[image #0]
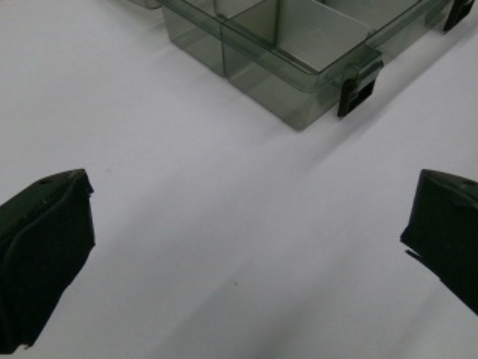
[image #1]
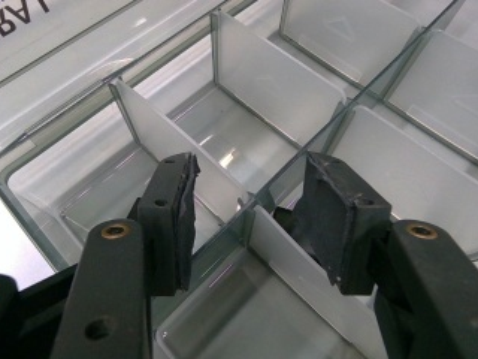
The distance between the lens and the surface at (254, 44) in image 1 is 12.0 centimeters.
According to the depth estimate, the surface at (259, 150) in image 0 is 17.9 centimeters from the camera.
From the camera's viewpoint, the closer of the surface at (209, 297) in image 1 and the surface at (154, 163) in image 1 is the surface at (209, 297) in image 1.
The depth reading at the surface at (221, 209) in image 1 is 12.1 centimeters.
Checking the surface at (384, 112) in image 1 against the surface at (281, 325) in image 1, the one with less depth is the surface at (281, 325) in image 1.
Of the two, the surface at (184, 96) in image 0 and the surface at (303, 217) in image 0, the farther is the surface at (184, 96) in image 0.
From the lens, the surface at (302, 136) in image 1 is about 14.0 centimeters away.
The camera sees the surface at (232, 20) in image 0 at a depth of 17.9 centimeters.
